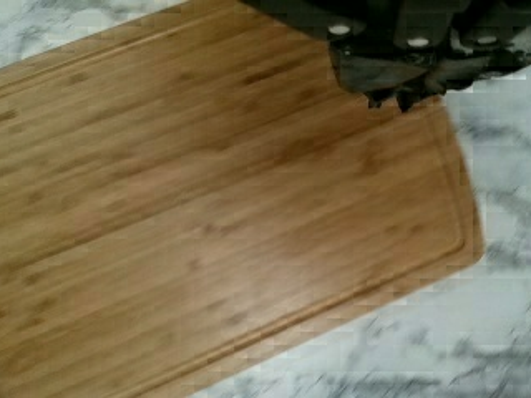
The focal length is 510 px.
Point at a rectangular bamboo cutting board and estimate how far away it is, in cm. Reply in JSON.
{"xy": [196, 211], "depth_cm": 41.0}
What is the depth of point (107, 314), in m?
0.39
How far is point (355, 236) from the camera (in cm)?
41.7
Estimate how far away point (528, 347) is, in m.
0.43
